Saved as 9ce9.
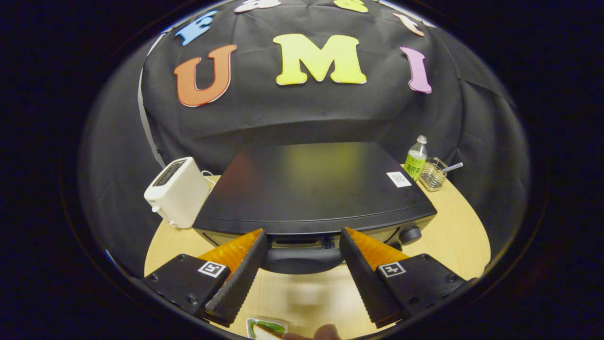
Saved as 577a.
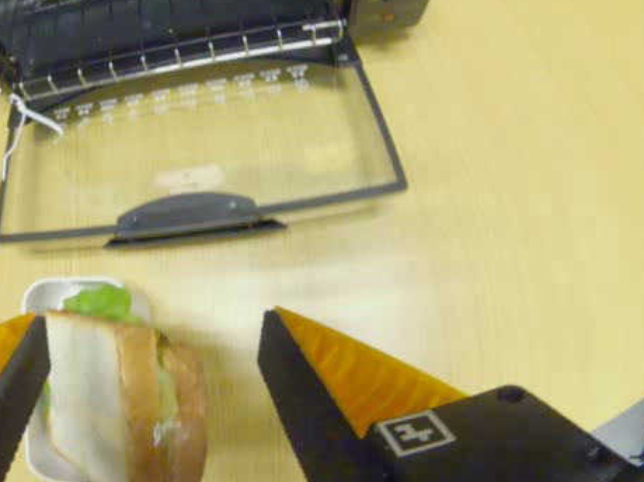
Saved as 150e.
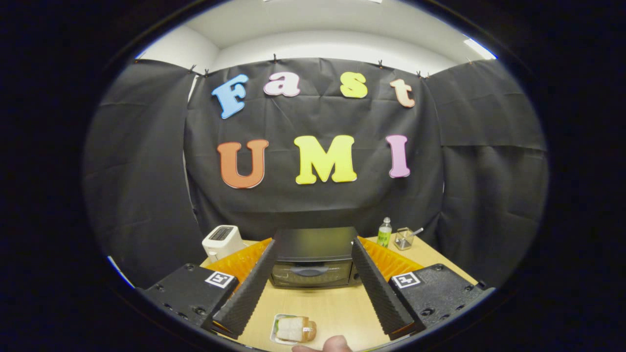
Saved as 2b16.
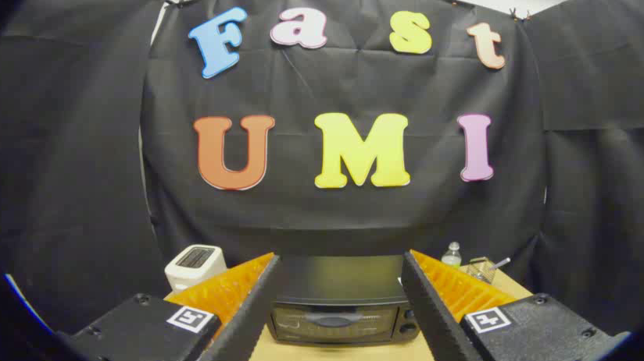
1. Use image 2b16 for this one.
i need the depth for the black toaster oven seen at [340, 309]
16.4 inches
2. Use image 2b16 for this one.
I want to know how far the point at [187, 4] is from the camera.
30.1 inches
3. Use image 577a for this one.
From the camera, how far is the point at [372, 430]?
3.4 inches
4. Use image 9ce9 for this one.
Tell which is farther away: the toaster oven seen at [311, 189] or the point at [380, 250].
the toaster oven seen at [311, 189]
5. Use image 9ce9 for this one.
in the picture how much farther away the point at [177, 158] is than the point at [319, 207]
14.9 inches
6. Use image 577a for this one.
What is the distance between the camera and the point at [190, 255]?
10.7 inches
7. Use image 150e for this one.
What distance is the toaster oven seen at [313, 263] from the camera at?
15.1 inches
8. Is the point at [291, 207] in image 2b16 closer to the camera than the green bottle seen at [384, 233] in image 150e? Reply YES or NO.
NO
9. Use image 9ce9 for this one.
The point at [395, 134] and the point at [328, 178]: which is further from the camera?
the point at [395, 134]
